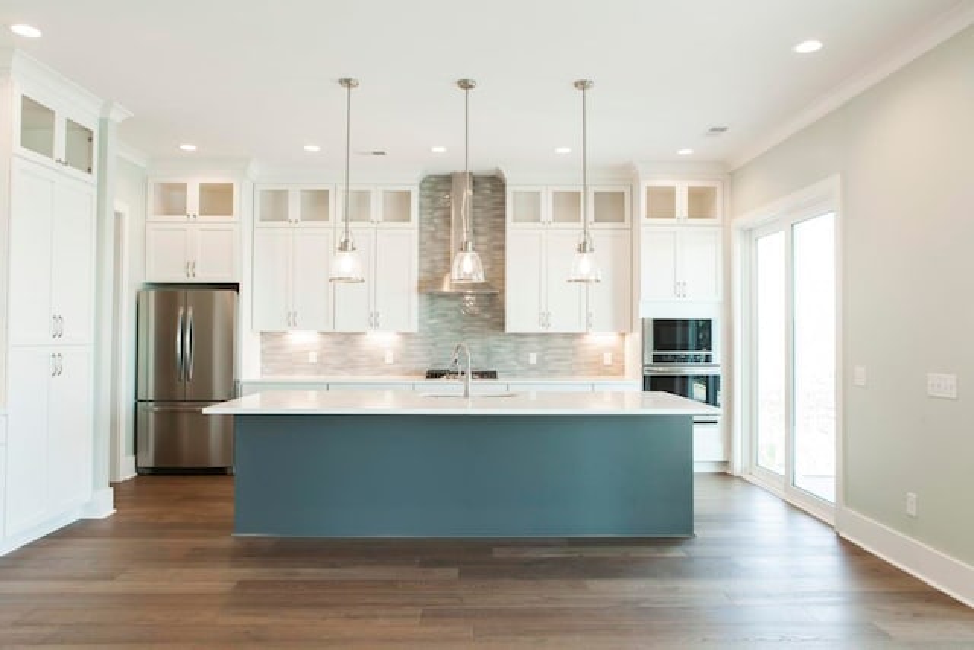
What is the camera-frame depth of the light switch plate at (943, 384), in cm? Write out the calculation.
Opposite edges: (926, 386), (957, 386)
Physical size parallel to the image plane ≈ 15.7 cm
Size in pixels = 957 - 926 = 31 px
Focal length ≈ 630 px
Distance from the camera = focal length · physical size / size in pixels = 630 · 15.7 / 31 = 319.1 cm
